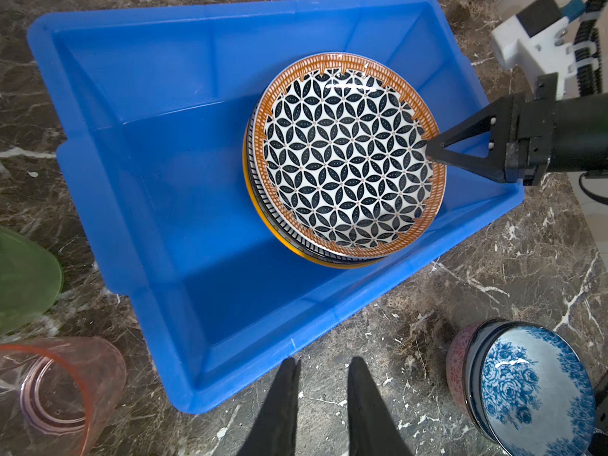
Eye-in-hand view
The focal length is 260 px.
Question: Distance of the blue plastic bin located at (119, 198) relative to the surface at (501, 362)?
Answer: 389 mm

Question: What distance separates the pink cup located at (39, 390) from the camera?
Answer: 208 mm

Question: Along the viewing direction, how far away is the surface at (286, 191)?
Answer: 253 mm

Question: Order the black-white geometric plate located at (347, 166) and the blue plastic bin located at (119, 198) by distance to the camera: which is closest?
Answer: the blue plastic bin

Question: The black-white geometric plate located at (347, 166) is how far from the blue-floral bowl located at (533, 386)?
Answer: 307 mm

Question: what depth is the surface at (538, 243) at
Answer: 395 mm

